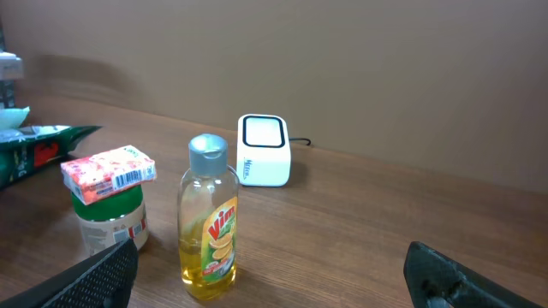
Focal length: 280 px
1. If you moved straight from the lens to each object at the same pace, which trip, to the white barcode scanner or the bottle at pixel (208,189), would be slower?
the white barcode scanner
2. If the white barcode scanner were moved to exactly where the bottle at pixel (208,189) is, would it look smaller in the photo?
no
